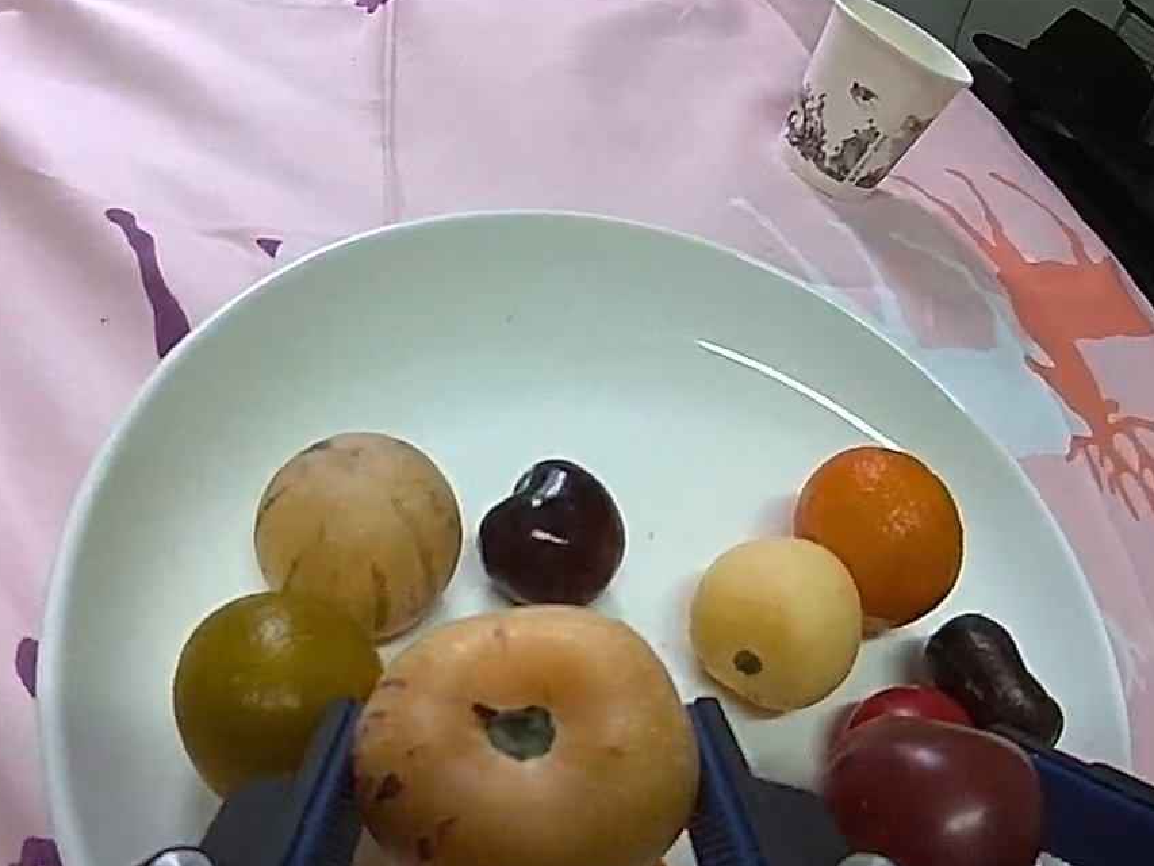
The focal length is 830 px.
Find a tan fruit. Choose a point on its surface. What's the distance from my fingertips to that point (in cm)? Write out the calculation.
Where the fingertips would meet: pixel (519, 720), depth ≈ 13.1 cm
Tan fruit: pixel (359, 520), depth ≈ 15.2 cm
Forward = object depth - fingertip depth = 15.2 - 13.1 = 2.1 cm
Right of the fingertips ≈ -3.0 cm
Down from the fingertips ≈ -3.2 cm
Distance = √(forward² + right² + down²) = √(2.1² + (-3.0)² + (-3.2)²) = 4.9 cm
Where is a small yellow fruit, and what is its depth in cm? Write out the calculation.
Position in the image: (773, 617)
Opposite edges: (750, 701), (804, 540)
Size in the image = √((804 - 750)² + (701 - 540)²) = 170 px
Physical size ≈ 3.7 cm
Depth = focal length · physical size / size in the image = 830 · 3.7 / 170 = 18.1 cm
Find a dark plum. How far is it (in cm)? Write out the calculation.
Position in the image: (555, 539)
Opposite edges: (503, 594), (606, 488)
Size in the image = √((606 - 503)² + (594 - 488)²) = 148 px
Physical size ≈ 3.2 cm
Depth = focal length · physical size / size in the image = 830 · 3.2 / 148 = 17.9 cm
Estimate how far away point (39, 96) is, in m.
0.260
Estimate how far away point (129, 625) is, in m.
0.144
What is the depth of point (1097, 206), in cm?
86.9
